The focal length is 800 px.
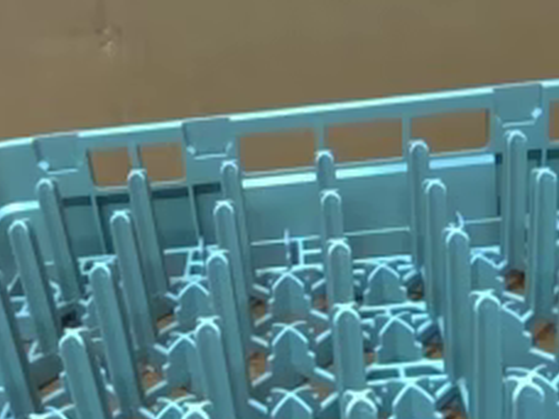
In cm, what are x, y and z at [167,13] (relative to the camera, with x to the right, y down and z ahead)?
(-8.2, -14.3, 58.2)

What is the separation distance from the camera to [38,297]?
43.8 centimetres

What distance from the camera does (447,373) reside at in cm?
38.4

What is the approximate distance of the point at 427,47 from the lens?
1.945ft

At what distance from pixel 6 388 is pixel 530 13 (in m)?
0.439

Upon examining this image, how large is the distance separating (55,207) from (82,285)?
0.171 feet

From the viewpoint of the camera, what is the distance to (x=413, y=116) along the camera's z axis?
1.559 feet

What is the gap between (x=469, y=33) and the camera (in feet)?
1.931

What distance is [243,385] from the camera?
37.3 cm

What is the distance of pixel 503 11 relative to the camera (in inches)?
22.90

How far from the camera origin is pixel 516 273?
1.570 ft

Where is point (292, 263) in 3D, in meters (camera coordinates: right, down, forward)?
(0.008, 0.034, 0.497)

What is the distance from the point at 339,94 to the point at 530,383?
0.388 metres

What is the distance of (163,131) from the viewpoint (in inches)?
19.04

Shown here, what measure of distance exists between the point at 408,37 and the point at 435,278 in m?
0.228

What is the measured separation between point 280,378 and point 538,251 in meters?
0.156

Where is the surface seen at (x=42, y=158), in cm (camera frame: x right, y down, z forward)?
(-14.7, -3.2, 49.3)
